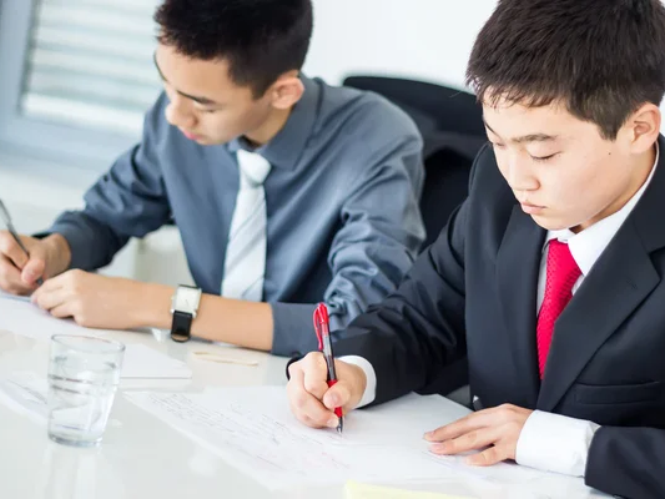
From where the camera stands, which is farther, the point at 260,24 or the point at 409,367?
the point at 260,24

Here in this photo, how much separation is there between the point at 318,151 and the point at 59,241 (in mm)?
515

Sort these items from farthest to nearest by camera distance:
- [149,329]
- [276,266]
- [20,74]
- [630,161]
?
[20,74] > [276,266] > [149,329] > [630,161]

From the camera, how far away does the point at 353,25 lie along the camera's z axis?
2.88m

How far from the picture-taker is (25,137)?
3408 mm

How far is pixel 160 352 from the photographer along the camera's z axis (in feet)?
4.96

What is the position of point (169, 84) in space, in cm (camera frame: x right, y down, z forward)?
(-29, -29, 182)

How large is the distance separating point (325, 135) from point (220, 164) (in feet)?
0.73

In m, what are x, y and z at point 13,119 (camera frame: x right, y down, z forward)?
(-1.05, -0.43, 3.40)

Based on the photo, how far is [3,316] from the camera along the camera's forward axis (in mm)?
1545

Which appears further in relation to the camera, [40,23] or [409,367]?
[40,23]

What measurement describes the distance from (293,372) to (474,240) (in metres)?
0.38

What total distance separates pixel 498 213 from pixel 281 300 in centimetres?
62

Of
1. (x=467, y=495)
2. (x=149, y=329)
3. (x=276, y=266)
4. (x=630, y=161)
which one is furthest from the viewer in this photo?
(x=276, y=266)

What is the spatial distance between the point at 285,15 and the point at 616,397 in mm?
941

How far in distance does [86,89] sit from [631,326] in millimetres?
2453

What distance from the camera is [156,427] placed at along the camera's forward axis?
3.84 ft

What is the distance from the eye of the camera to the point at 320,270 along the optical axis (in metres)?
2.01

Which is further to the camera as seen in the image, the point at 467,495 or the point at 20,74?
the point at 20,74

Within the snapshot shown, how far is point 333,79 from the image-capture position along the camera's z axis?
289 centimetres

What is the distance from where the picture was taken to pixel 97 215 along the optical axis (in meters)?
2.14

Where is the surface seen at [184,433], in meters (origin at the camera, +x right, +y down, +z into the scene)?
(-0.17, 0.21, 1.16)

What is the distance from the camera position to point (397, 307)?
1.58 meters
